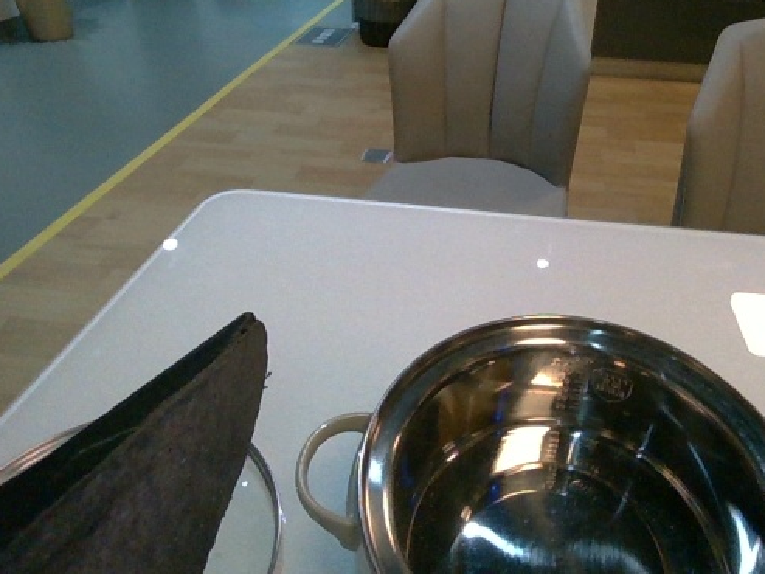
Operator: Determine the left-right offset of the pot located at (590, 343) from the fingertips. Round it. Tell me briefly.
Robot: About 8cm right.
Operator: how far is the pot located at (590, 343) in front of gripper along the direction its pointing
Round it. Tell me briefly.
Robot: Around 23cm to go.
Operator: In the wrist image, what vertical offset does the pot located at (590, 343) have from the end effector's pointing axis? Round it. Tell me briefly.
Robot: 21cm down in the tool frame.
